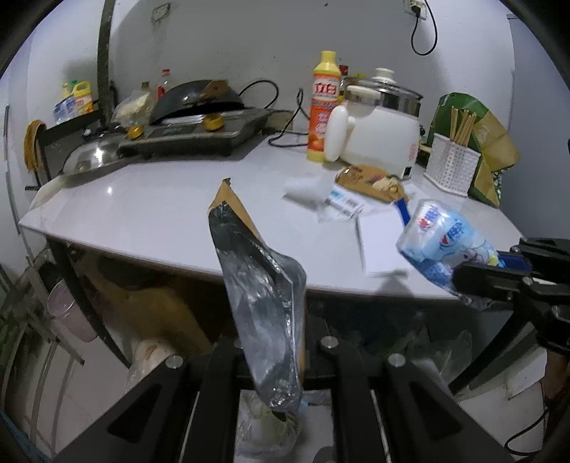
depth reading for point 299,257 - 199 mm
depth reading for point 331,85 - 314 mm
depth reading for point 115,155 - 413 mm
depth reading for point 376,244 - 205 mm
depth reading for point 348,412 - 44 mm
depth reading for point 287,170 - 374 mm
